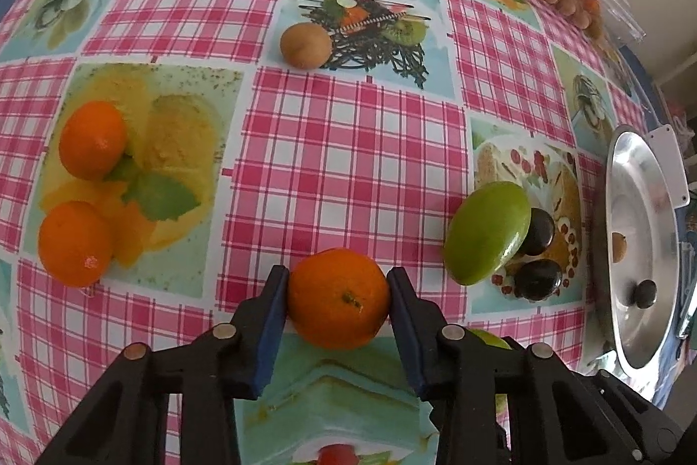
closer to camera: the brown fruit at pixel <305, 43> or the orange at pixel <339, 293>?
the orange
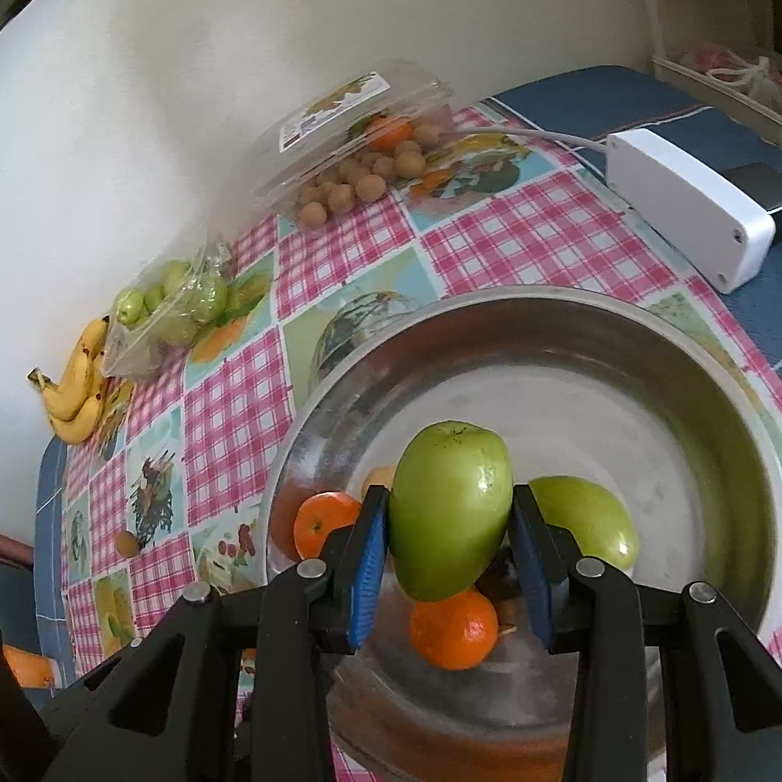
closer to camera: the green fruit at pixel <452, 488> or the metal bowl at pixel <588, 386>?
the green fruit
